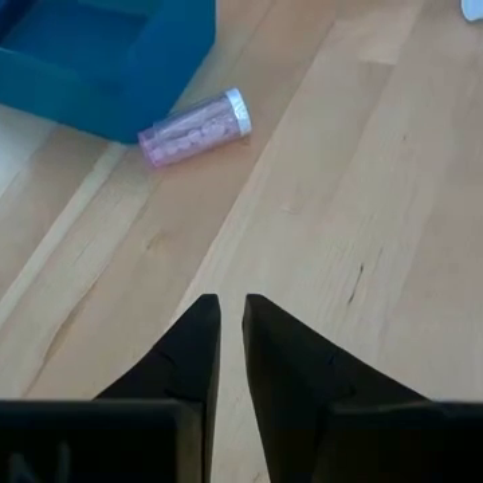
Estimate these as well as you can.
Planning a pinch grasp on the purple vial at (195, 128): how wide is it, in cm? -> It measures about 2.5 cm.
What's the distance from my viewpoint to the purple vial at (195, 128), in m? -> Around 0.246 m.
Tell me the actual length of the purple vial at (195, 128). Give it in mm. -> Roughly 63 mm at its longest.
